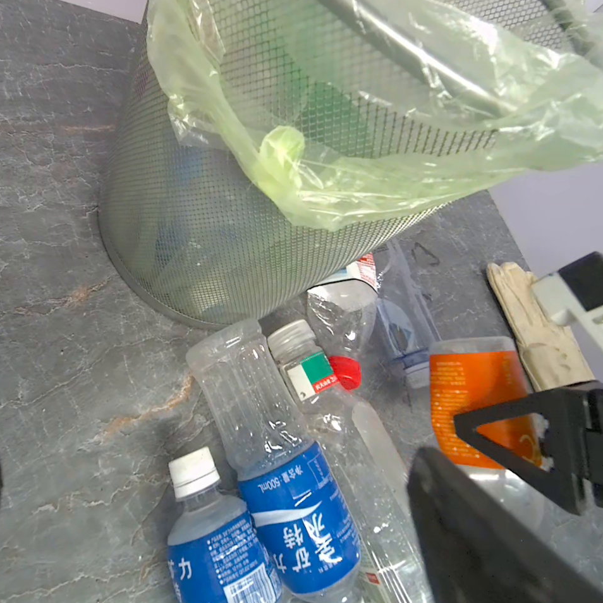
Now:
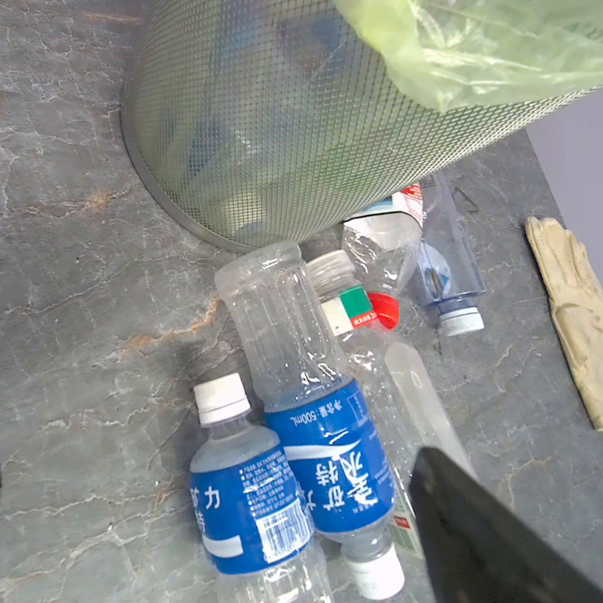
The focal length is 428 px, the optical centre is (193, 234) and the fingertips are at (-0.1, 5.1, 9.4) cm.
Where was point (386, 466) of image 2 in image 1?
[349, 524]
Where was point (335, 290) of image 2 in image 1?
[298, 357]
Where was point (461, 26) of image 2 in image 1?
[332, 174]
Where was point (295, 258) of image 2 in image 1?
[255, 335]
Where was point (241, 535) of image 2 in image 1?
[212, 602]
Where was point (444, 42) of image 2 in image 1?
[322, 184]
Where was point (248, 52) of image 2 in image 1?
[188, 182]
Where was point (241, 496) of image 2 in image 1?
[210, 565]
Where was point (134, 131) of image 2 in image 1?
[110, 230]
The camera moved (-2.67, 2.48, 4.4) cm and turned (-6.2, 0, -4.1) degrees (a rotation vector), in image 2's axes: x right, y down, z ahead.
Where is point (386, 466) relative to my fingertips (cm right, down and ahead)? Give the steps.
In image 1: (349, 524)
Lens distortion: small
Corrected for the turn = (349, 524) rotated by (6.2, 0, 4.1) degrees = (321, 470)
Disparity in x = 321 - 386 = -65 px
Pixels from centre = 321 - 193 = 128 px
Depth = (focal length * move right - pixels from centre * move ahead) / disparity = (428 * (-2.67) - 128 * 4.4) / (-65) = (-1142.76 - 563.2) / (-65) = -1705.96 / (-65) = 26.2 cm
Right of the camera: about 11.8 cm
Down from the camera: about 13.3 cm
Offset = (right, down, depth) - fingertips = (11.8, 13.3, 26.2) - (-0.1, 5.1, 9.4) = (11.9, 8.2, 16.8) cm
Between the fingers? no
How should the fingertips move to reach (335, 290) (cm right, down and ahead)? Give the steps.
In image 1: (298, 357)
Lens distortion: small
Corrected for the turn = (298, 357) rotated by (6.2, 0, 4.1) degrees = (288, 315)
Disparity in x = 288 - 335 = -47 px
Pixels from centre = 288 - 193 = 95 px
Depth = (focal length * move right - pixels from centre * move ahead) / disparity = (428 * (-2.67) - 95 * 4.4) / (-47) = (-1142.76 - 418) / (-47) = -1560.76 / (-47) = 33.2 cm
Right of the camera: about 11.0 cm
Down from the camera: about 4.0 cm
Offset = (right, down, depth) - fingertips = (11.0, 4.0, 33.2) - (-0.1, 5.1, 9.4) = (11.1, -1.1, 23.8) cm
Between the fingers? no
